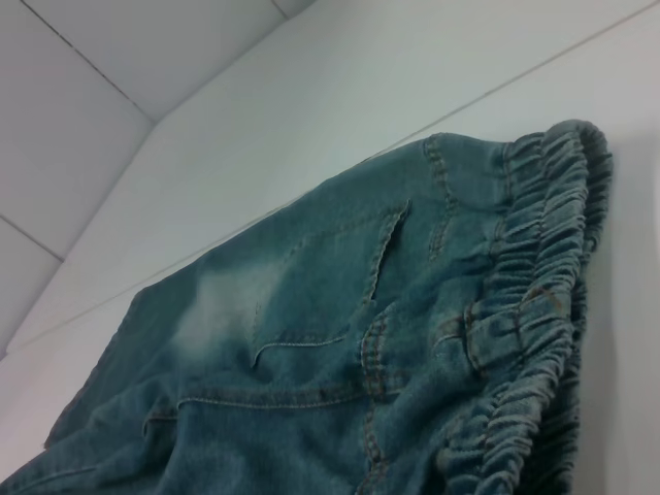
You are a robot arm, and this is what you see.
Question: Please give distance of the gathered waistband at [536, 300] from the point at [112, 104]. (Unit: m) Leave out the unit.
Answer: 1.130

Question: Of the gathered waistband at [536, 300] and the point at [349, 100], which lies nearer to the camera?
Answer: gathered waistband at [536, 300]

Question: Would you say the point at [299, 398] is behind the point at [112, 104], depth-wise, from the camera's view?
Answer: No

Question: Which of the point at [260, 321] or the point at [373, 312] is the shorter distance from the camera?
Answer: point at [373, 312]

